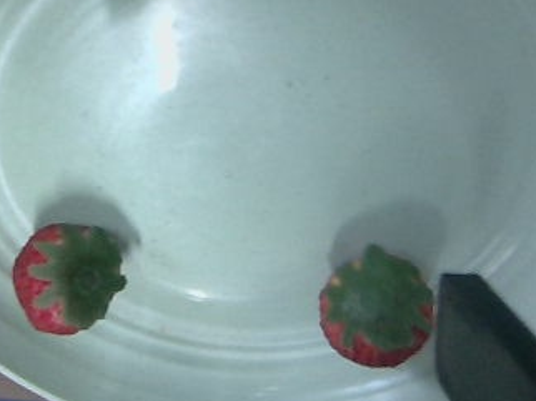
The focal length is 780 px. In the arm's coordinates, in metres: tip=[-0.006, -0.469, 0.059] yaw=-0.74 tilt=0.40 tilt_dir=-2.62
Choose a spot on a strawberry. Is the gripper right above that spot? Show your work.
Strawberry: pixel (65, 272)
Spot straight below the gripper: (231, 138)
Gap right in the image ≈ -0.043 m
Gap up in the image ≈ -0.035 m
Image right, in the arm's axes = (cos(yaw), sin(yaw)) = (cos(-0.74), sin(-0.74)) = (0.738, -0.674)
Image up, in the arm's axes = (-sin(yaw), cos(yaw)) = (0.674, 0.738)
Move = gap right × image right + gap up × image up = -0.043 × (0.738, -0.674) + (-0.035) × (0.674, 0.738) = (-0.055, 0.003) m
Goal = tip + move = (-0.006, -0.469) + (-0.055, 0.003) = (-0.061, -0.466) m
Distance to move = √((-0.055)² + 0.003²) = 0.055 m
Lined up (within 0.02 m)? 0.055 ≥ 0.02, so no
